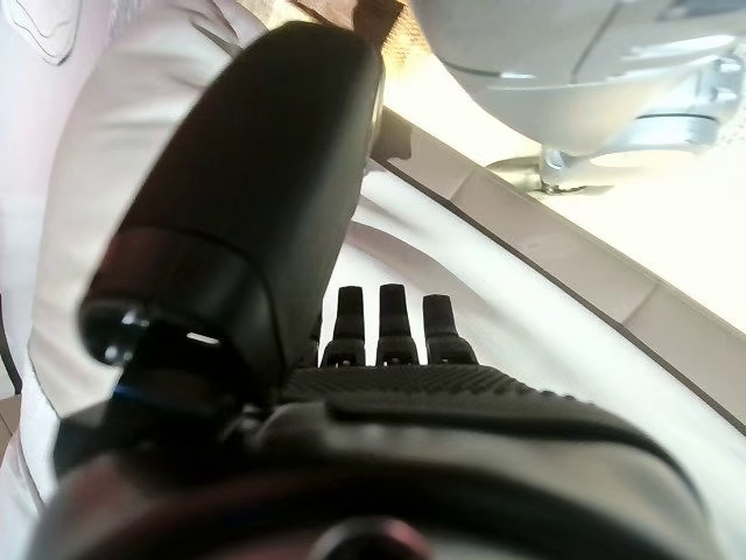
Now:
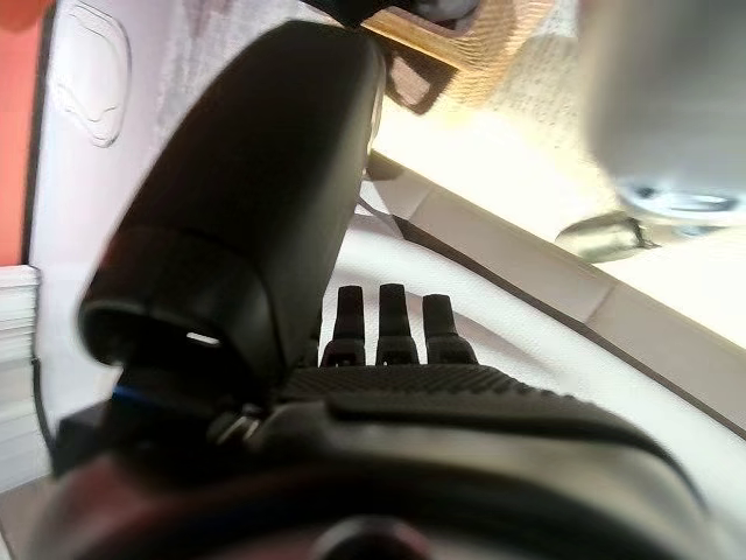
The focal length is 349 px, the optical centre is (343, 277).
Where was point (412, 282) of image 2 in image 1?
hidden
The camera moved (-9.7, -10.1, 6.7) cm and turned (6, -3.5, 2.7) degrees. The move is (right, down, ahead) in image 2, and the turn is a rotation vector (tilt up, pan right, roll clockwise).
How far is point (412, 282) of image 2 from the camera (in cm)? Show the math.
In image 1: hidden, so can't triangulate
Estimated depth ≈ 36.2 cm
